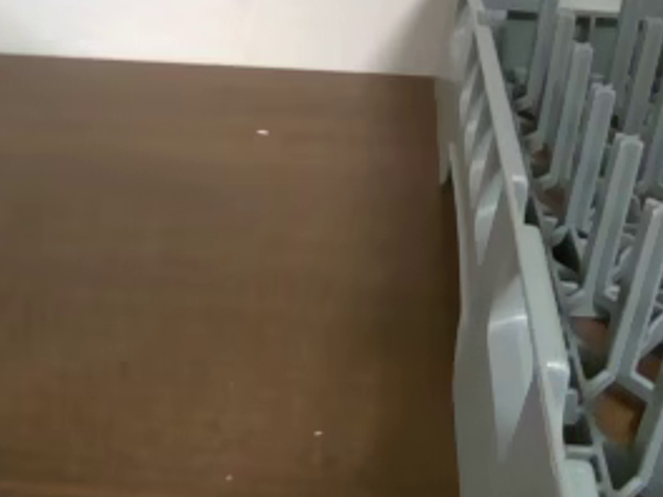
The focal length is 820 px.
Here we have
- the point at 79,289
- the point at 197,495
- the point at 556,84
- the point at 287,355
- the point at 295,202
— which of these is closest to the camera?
the point at 197,495

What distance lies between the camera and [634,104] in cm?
53.4

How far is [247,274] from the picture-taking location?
16.05 inches

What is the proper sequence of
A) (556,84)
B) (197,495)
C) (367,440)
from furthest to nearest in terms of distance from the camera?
(556,84) > (367,440) > (197,495)

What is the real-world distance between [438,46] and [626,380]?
13.16 inches

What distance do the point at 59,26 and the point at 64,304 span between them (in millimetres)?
302

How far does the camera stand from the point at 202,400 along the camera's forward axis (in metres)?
0.34

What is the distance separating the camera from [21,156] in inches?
19.44

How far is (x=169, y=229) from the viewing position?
0.44 metres

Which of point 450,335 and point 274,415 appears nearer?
point 274,415

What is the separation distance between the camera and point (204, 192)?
468 millimetres

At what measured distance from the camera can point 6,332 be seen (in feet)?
1.21

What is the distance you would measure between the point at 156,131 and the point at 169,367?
218 millimetres

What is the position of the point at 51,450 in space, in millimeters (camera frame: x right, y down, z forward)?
(-104, 75, 317)

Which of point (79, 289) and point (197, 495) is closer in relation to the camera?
point (197, 495)

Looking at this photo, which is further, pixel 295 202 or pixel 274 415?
pixel 295 202

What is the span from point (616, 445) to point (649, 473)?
0.081 ft

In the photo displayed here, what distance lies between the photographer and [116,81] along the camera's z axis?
0.58 metres

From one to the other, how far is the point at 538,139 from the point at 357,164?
0.11m

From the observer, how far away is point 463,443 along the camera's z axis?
30.9 centimetres

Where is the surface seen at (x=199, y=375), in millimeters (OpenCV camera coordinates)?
(-54, 52, 350)

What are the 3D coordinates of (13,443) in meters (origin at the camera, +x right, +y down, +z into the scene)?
(-0.119, 0.072, 0.319)

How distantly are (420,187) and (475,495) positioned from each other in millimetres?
241
